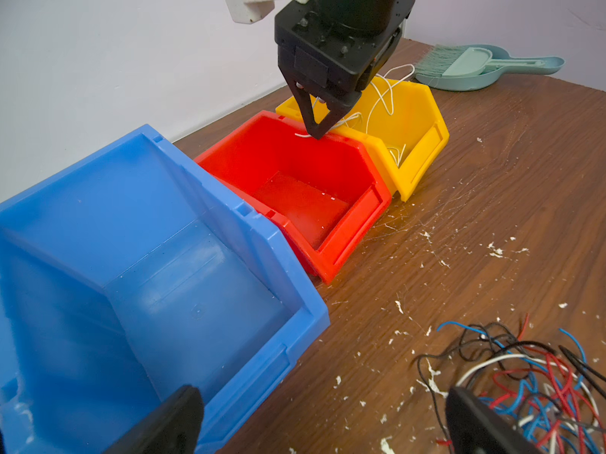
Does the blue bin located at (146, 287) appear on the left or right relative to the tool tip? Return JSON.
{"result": "left"}

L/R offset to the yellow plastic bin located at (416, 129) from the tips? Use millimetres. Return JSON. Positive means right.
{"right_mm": 126}

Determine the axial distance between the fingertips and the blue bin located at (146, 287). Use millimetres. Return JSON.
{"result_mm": 169}

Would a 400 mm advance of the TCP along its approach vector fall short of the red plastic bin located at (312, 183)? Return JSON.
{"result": false}

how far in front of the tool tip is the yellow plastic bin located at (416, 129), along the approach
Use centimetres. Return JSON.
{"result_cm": 29.8}

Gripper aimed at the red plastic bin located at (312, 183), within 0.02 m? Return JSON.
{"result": true}

